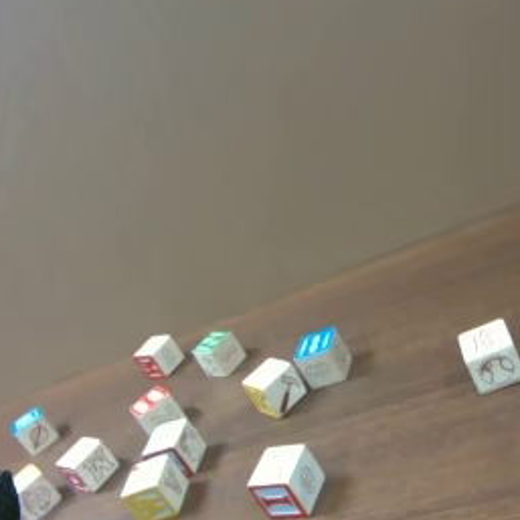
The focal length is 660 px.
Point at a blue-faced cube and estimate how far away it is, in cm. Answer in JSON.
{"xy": [33, 429], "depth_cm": 61.6}
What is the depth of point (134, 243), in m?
0.67
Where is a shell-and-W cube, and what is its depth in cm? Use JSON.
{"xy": [322, 357], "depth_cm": 47.4}
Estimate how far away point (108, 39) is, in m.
0.58
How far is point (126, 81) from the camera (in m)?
0.60
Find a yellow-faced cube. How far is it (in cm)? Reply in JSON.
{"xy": [154, 488], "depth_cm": 42.3}
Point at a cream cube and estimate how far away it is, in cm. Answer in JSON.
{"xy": [286, 484], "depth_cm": 36.5}
